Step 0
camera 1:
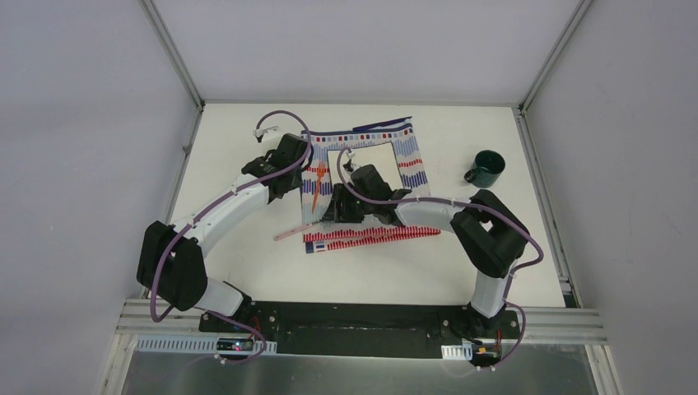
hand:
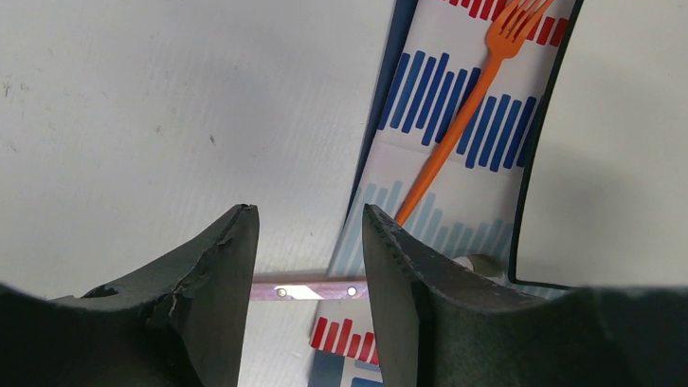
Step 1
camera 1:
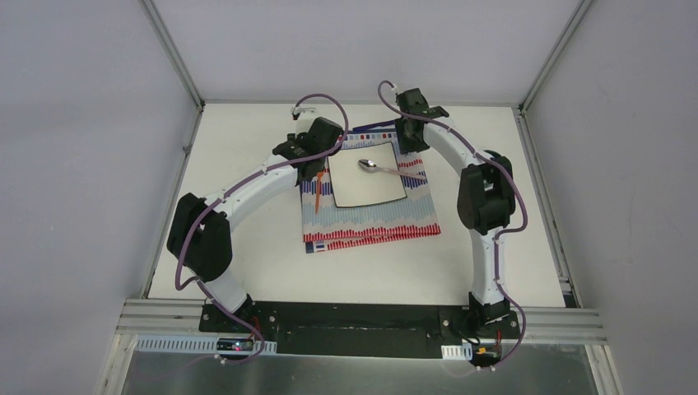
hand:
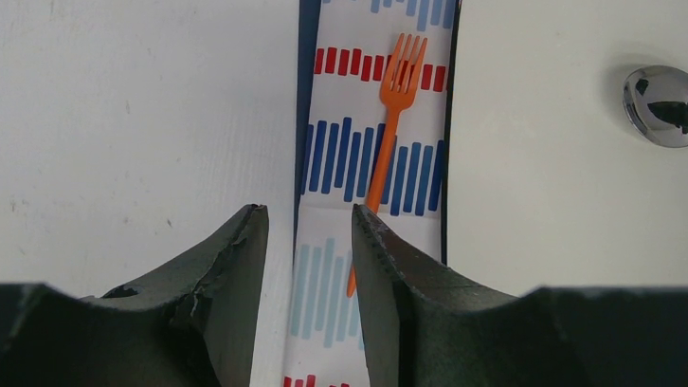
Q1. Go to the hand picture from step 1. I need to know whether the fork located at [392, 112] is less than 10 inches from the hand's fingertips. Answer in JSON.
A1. {"result": true}

